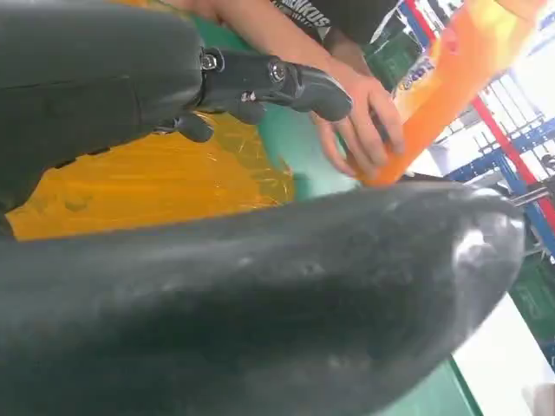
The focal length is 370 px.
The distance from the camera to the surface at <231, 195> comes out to 13 in.
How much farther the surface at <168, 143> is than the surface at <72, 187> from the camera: 3 in.
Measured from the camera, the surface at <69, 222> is 9 in away.
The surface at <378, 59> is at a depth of 75 in.
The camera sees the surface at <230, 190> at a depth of 13 in.
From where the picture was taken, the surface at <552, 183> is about 101 in away.
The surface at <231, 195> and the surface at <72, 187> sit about 5 in from each other.
